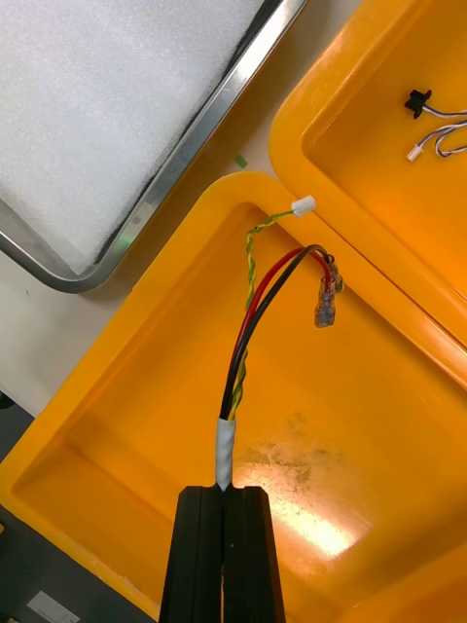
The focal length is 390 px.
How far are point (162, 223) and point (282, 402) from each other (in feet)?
0.516

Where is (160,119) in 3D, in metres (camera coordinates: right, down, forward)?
(-0.040, -0.119, 0.236)

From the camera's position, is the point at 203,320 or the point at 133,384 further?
the point at 133,384

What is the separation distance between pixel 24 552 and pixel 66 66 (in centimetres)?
205.4

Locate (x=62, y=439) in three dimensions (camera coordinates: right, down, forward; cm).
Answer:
(-14.1, 11.1, 33.1)

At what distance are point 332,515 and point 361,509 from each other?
2.4 cm

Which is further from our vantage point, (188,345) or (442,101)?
(188,345)

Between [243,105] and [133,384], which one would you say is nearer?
[243,105]

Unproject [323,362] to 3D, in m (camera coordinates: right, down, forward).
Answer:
(0.070, 0.037, 0.273)

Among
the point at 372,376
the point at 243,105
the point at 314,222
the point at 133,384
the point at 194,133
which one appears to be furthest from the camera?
the point at 133,384

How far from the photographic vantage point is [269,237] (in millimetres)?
252

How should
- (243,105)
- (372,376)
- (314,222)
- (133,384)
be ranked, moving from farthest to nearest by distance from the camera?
(133,384)
(372,376)
(243,105)
(314,222)

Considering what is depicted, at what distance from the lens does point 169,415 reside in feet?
1.019

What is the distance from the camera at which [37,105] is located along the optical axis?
24.7 cm

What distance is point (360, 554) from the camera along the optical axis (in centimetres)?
32.4

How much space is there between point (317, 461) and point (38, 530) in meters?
0.220

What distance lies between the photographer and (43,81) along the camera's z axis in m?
0.242

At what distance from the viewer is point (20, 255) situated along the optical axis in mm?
252

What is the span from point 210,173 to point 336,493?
0.859 feet

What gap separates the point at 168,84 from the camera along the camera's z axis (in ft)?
0.753

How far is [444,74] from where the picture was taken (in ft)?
0.682

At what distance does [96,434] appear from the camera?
33.0 centimetres

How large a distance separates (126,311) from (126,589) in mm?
229
